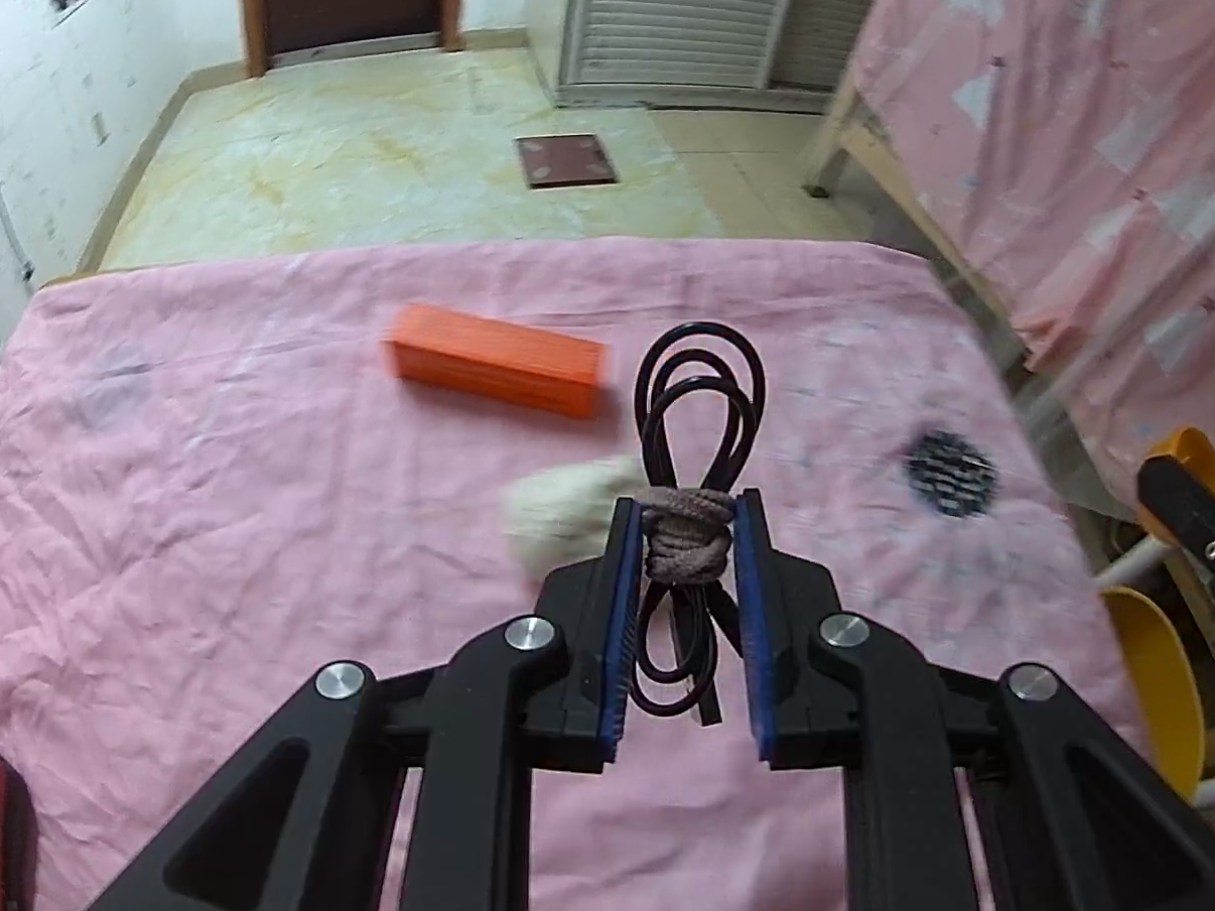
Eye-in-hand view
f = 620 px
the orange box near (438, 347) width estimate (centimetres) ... 3.1
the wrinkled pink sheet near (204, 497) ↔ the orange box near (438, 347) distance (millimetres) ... 122
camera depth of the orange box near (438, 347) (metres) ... 0.238
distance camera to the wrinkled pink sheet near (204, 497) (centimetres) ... 19.0
